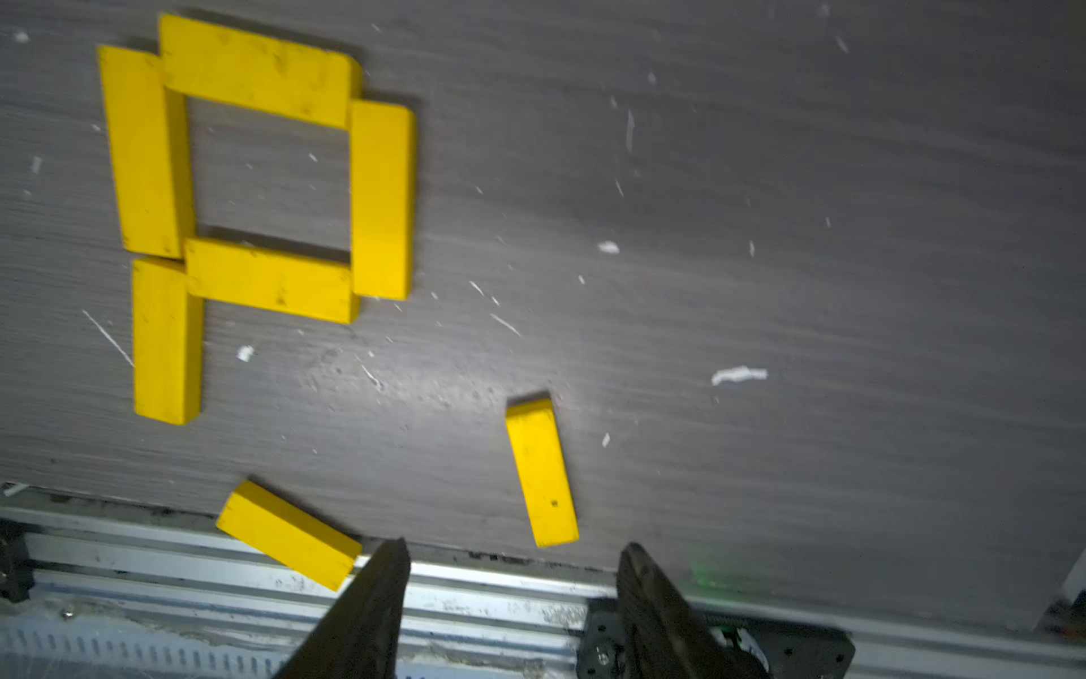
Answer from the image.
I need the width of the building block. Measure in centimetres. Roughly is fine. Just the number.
3
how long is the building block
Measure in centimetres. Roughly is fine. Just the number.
10
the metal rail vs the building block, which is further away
metal rail
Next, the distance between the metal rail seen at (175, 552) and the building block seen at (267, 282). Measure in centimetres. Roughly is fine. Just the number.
22
